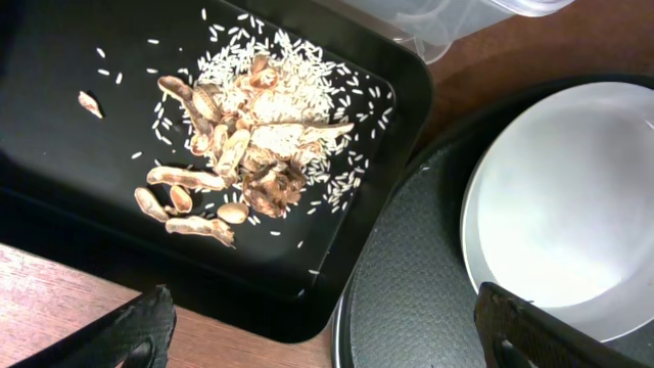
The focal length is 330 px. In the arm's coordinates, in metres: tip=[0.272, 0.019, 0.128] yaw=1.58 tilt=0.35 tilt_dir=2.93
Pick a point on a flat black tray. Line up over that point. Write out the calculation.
Flat black tray: at (61, 61)
Spot straight below the gripper: (310, 210)
Offset right in the image ~ -0.155 m
Offset up in the image ~ 0.094 m
Image right, in the arm's axes = (cos(yaw), sin(yaw)) = (cos(1.58), sin(1.58)) = (-0.009, 1.000)
Image up, in the arm's axes = (-sin(yaw), cos(yaw)) = (-1.000, -0.009)
Move = offset right * image right + offset up * image up = -0.155 * (-0.009, 1.000) + 0.094 * (-1.000, -0.009) = (-0.093, -0.156) m
Target = tip + move = (0.272, 0.019) + (-0.093, -0.156) = (0.179, -0.137) m
Distance to move = sqrt((-0.093)**2 + (-0.156)**2) = 0.182 m
Lined up before moving (within 0.02 m)? 0.182 >= 0.02, so no
